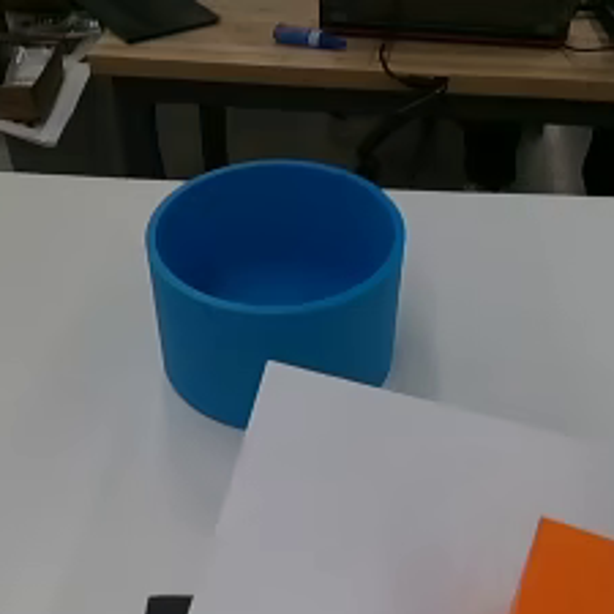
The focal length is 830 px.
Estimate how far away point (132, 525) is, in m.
0.487
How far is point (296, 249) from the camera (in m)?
0.629
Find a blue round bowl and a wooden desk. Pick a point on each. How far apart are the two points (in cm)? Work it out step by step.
Blue round bowl: pixel (276, 279), depth ~ 63.8 cm
Wooden desk: pixel (397, 53), depth ~ 124.4 cm
Difference in the image plane ~ 41.9 cm
Depth difference = 124.4 - 63.8 = 60.6 cm
Distance = sqrt(difference in the image plane**2 + depth difference**2) = sqrt(41.9**2 + 60.6**2) = 73.7 cm
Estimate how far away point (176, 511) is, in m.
0.493
